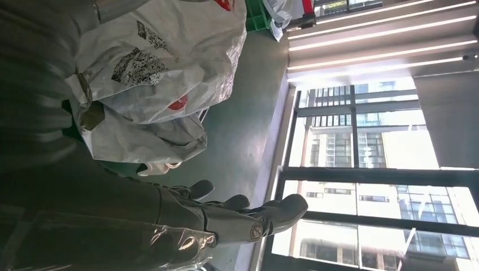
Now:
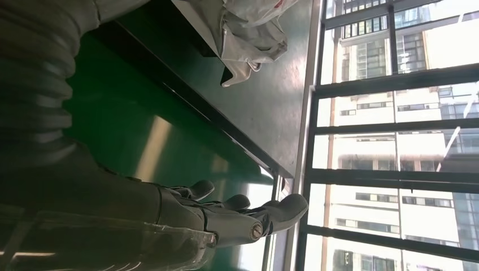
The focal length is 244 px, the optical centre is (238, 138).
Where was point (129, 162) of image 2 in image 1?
out of view
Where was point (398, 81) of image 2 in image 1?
[360, 172]
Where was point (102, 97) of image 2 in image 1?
out of view
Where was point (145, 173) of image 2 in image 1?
out of view
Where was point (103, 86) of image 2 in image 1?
out of view
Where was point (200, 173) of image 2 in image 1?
out of view
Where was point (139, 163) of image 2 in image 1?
out of view
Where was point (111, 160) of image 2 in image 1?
out of view
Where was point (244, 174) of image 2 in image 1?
out of view
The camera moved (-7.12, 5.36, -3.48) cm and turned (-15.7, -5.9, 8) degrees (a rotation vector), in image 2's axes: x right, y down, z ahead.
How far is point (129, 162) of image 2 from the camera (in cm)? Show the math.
In image 1: out of view, so can't triangulate
Depth by eye ~ 32.8 cm
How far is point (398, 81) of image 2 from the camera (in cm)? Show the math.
In image 1: (360, 172)
Lens distortion: small
Without the rotation = (360, 172) rotated by (15.7, 5.9, -8) degrees = (394, 84)
Disparity in x = 394 - 398 = -4 px, too small to triangulate
Depth by eye ~ 258.9 cm
